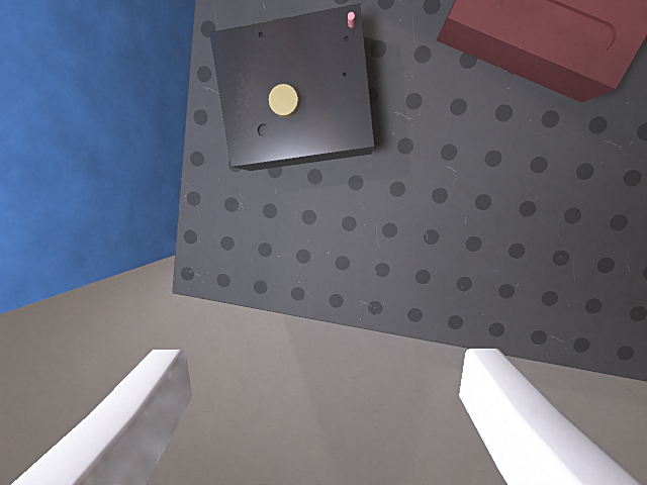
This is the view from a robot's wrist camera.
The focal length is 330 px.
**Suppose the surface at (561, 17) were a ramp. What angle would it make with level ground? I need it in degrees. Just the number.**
0

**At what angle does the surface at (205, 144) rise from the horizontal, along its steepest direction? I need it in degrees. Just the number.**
0

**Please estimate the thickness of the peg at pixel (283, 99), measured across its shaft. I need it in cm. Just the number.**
3

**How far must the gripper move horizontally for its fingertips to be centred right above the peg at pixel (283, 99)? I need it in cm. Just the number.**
16

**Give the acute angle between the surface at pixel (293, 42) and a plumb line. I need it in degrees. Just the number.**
90

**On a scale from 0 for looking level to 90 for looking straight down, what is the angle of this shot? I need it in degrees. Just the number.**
80

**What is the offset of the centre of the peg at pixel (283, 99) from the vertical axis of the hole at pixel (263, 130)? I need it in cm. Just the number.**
4

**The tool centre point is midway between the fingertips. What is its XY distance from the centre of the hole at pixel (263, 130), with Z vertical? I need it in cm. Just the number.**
15

